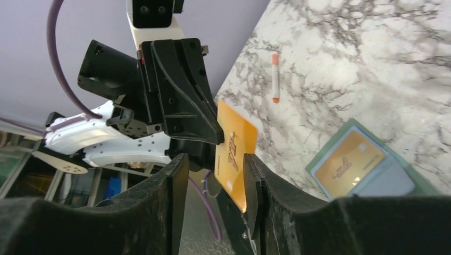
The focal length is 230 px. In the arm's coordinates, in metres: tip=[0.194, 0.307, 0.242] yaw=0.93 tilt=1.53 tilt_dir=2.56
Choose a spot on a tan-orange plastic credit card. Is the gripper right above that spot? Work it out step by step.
Tan-orange plastic credit card: at (239, 144)
Where the gripper would land: (386, 211)
Offset right in the picture ≈ -0.006 m
Offset up in the picture ≈ 0.022 m
Picture right, in the arm's axes = (cos(yaw), sin(yaw)) = (cos(0.93), sin(0.93)) = (0.598, 0.802)
Picture up, in the arm's axes = (-sin(yaw), cos(yaw)) = (-0.802, 0.598)
Move = offset right × picture right + offset up × picture up = -0.006 × (0.598, 0.802) + 0.022 × (-0.802, 0.598) = (-0.021, 0.008) m
Target = tip + move = (0.194, 0.307) + (-0.021, 0.008) = (0.173, 0.315) m
Length of the move = √((-0.021)² + 0.008²) = 0.022 m
Lined up (within 0.02 m)? 0.022 ≥ 0.02, so no
